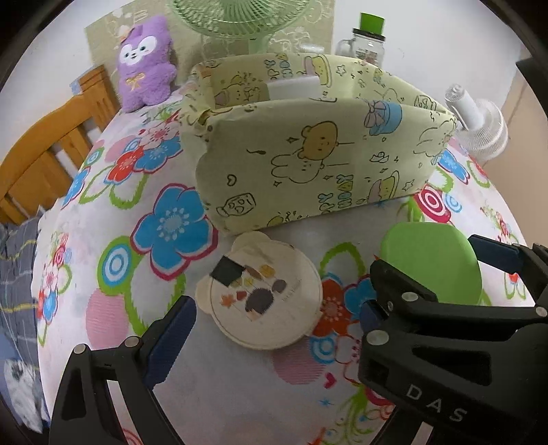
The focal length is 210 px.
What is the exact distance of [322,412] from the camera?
98 mm

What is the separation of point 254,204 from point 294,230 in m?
0.047

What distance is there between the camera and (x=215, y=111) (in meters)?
0.071

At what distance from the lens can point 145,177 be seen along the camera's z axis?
0.197 meters

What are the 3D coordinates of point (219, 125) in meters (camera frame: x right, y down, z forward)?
(-0.022, -0.045, 0.071)

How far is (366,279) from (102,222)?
0.259 metres

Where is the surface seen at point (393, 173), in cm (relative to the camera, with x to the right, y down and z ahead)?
(8.8, -5.0, 13.5)

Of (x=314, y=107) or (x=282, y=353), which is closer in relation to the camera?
(x=314, y=107)

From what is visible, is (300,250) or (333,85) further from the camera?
(333,85)

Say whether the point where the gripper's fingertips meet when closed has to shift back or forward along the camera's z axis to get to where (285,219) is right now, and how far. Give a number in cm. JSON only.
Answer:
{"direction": "forward", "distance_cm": 2.1}

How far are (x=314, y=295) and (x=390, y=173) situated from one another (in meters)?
0.104

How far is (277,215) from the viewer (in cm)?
14.4

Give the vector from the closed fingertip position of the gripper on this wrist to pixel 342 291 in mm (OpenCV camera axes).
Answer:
(46, 1, 8)

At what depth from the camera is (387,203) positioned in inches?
6.98

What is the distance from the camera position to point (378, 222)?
16.7cm

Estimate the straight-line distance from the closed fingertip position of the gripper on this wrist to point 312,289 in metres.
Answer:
0.023

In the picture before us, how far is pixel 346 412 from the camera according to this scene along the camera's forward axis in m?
0.096

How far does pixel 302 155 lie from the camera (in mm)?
100

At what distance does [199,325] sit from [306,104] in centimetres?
14.1

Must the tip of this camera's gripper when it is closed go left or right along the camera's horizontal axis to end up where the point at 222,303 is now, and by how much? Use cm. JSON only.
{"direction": "left", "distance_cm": 3.4}

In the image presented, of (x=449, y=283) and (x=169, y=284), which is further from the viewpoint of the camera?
(x=169, y=284)

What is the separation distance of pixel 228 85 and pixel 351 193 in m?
0.165

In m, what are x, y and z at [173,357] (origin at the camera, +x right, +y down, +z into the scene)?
(-0.047, 0.053, 0.076)

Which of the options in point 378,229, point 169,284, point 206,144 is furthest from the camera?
point 378,229

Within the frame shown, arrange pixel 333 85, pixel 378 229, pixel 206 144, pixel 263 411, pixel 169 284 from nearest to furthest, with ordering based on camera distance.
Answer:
pixel 206 144 < pixel 263 411 < pixel 169 284 < pixel 378 229 < pixel 333 85

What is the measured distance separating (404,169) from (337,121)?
86 mm

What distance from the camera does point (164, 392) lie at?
0.100 meters
